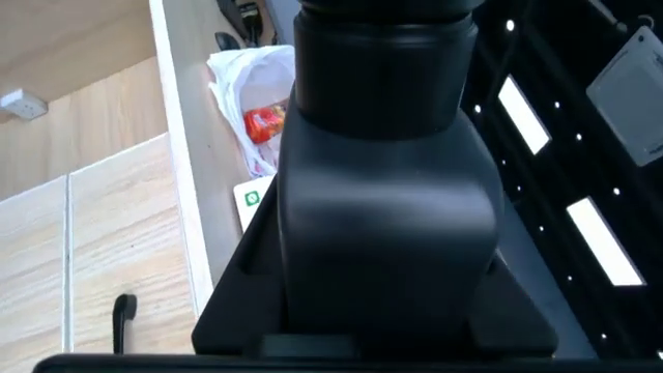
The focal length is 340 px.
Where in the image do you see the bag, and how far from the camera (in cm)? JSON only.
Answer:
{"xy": [240, 72], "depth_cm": 55.5}

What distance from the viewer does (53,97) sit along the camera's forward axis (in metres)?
1.141

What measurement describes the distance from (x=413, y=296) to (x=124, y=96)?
1401 mm

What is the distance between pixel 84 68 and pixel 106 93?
10.8 centimetres

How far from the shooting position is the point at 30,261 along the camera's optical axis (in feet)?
1.218

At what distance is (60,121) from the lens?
120.7 cm

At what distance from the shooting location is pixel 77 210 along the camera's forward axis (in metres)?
0.379

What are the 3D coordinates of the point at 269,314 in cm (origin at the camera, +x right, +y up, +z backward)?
(-1.3, -2.7, -7.2)

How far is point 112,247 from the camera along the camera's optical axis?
0.347 m

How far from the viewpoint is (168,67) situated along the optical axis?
0.424m

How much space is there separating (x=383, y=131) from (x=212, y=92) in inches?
20.30

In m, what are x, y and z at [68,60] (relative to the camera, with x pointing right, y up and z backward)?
(-0.815, 0.390, -1.063)

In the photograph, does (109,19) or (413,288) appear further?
(109,19)

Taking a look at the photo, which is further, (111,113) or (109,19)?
(111,113)

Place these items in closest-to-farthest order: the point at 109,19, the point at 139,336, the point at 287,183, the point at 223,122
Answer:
the point at 287,183
the point at 139,336
the point at 223,122
the point at 109,19

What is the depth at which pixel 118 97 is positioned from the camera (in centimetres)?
121.5

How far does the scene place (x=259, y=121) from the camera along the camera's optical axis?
2.067ft

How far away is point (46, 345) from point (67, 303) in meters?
0.040
